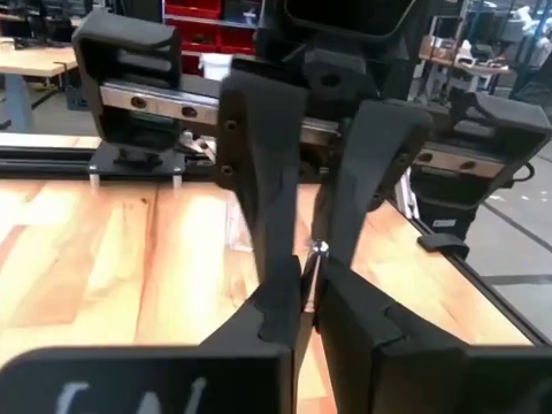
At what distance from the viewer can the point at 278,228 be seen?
11.6 centimetres

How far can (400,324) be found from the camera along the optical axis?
6.5 cm

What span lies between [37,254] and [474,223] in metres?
2.604

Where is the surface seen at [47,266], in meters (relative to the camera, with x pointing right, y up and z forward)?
(-0.209, -0.054, 0.339)

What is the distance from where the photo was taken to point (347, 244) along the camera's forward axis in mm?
118

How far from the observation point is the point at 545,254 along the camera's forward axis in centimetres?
220.2

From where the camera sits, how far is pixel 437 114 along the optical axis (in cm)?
15.4

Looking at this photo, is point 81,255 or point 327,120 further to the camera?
point 81,255

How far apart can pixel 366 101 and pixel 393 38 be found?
0.034 m

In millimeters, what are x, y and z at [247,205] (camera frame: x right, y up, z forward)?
(-10, 1, 133)

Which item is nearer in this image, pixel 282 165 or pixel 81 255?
pixel 282 165

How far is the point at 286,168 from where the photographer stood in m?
0.126

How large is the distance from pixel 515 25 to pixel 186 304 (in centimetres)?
536.6

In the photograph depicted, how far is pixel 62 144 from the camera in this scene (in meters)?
0.584

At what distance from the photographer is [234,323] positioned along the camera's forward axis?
0.067 meters

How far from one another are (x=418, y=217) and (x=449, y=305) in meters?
0.181

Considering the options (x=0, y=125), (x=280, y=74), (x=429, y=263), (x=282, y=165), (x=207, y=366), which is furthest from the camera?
(x=0, y=125)
